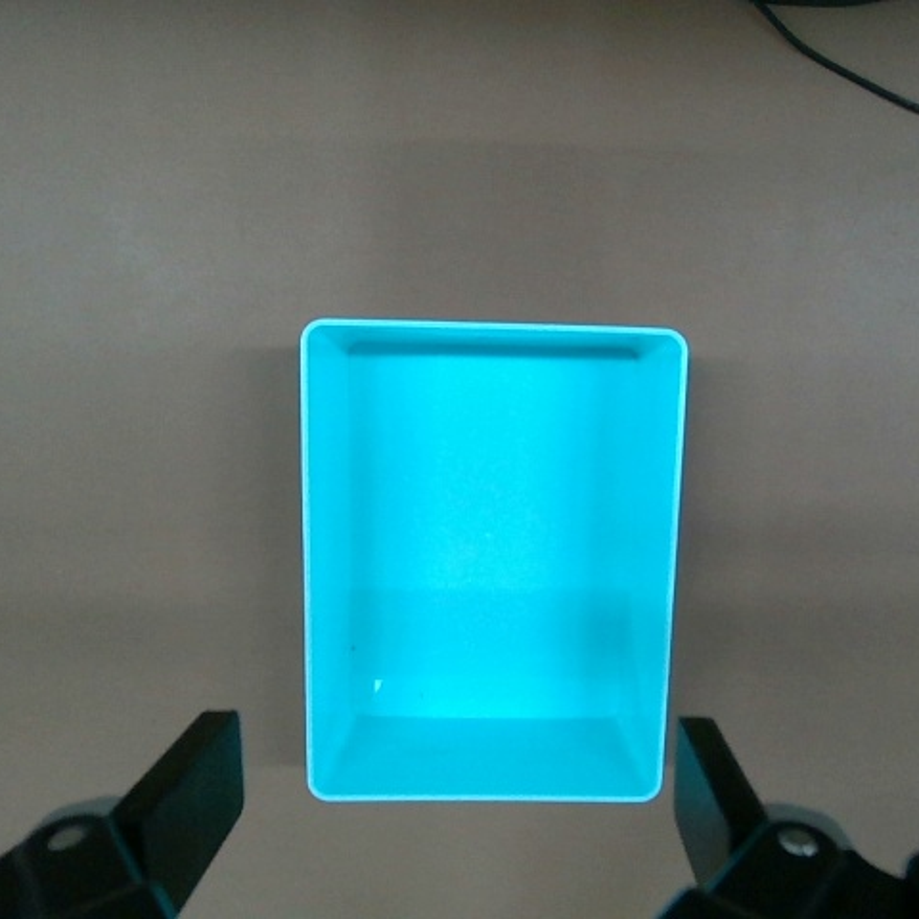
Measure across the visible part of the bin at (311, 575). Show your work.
Actual size ≈ 24.1 cm
Edge pixels: (303, 560), (677, 563)
Apparent size = sqrt((677 - 303)^2 + (563 - 560)^2) = 374 px
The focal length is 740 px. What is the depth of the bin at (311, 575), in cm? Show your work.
Depth = focal length * actual size / apparent size = 740 * 24.1 / 374 = 47.7 cm
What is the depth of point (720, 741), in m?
0.134
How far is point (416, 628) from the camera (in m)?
0.575
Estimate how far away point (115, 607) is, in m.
0.570
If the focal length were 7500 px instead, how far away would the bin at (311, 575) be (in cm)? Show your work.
Depth = focal length * actual size / apparent size = 7500 * 24.1 / 374 = 483.3 cm
